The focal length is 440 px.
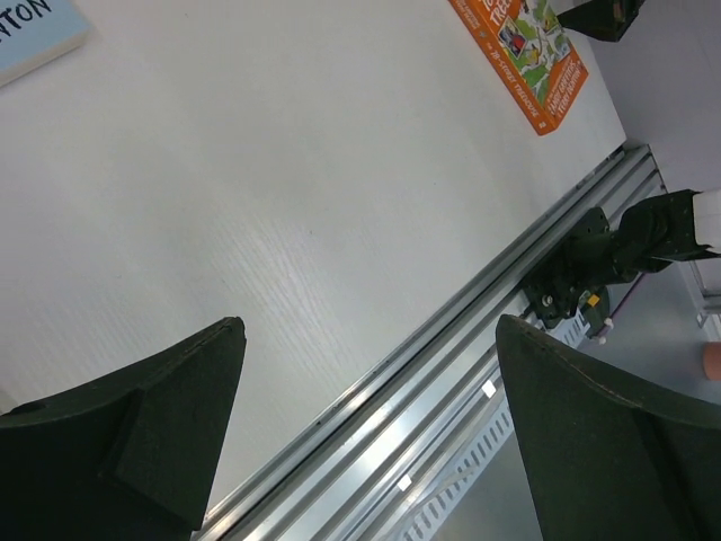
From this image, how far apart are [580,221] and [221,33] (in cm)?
46.8

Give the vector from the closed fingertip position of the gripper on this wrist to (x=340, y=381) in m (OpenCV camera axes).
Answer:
(-0.022, 0.072, 0.215)

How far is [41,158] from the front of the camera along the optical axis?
26.8 cm

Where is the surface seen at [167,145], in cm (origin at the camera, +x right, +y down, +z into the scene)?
(-14.1, -8.8, 30.9)

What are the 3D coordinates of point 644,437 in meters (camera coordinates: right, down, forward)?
(0.043, 0.025, 0.067)

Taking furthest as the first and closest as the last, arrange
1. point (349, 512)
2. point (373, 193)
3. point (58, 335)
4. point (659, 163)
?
point (659, 163) > point (373, 193) > point (349, 512) > point (58, 335)

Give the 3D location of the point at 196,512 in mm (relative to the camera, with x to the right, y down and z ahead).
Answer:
(-43, 61, 110)

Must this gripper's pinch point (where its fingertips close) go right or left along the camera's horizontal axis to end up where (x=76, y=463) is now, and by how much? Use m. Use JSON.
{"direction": "left", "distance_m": 0.045}

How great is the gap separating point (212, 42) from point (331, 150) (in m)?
0.123

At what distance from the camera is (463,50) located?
0.491m

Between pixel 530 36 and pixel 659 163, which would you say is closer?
pixel 530 36

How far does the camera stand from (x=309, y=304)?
1.167ft

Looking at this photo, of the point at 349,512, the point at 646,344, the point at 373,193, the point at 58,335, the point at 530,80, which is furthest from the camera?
the point at 646,344

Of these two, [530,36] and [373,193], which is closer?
[373,193]

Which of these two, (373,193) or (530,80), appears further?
(530,80)

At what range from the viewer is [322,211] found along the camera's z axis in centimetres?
37.2

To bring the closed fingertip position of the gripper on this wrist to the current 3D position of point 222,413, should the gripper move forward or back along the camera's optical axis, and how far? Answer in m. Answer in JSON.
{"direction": "back", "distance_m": 0.021}

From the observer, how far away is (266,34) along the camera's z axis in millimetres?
360

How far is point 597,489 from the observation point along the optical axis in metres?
0.081

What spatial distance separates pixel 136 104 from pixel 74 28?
5.3cm

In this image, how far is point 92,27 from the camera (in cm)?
29.1

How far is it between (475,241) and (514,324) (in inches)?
13.67

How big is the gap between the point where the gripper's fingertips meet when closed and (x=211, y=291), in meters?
0.200

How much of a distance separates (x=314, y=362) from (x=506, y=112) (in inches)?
14.68

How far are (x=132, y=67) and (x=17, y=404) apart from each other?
0.227 m

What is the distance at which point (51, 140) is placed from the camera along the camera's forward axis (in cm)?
27.1

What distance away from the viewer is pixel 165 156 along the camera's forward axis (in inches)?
12.10
